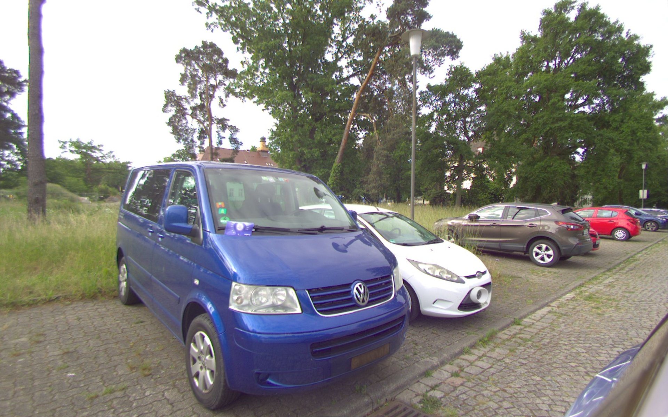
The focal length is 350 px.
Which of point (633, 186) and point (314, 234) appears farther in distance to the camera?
point (633, 186)

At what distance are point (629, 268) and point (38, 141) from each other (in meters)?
18.1

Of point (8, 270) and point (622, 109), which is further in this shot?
point (622, 109)

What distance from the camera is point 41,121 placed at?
11.8m

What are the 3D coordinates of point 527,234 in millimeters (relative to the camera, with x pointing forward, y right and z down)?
(9126, 5238, 750)

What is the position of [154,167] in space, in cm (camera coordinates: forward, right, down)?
(432, -219, -45)

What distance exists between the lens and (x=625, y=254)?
10.9 m

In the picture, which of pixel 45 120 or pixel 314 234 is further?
pixel 45 120

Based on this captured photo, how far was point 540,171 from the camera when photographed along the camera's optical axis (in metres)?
42.0

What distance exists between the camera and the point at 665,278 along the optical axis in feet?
23.7

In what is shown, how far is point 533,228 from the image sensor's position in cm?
905

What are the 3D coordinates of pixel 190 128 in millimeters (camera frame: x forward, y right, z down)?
(45547, -18350, -9645)

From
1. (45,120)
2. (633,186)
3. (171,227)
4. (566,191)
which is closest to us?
(171,227)

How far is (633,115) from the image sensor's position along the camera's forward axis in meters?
42.3

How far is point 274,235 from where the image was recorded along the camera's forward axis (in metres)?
2.73

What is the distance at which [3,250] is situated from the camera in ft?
18.8

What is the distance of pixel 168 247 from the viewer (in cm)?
332

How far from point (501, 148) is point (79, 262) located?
4121 cm

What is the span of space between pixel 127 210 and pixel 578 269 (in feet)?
31.5

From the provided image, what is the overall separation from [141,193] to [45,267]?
3.33 metres

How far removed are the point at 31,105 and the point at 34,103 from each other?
132 millimetres

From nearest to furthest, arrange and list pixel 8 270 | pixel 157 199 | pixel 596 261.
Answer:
pixel 157 199
pixel 8 270
pixel 596 261

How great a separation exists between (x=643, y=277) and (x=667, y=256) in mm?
4783
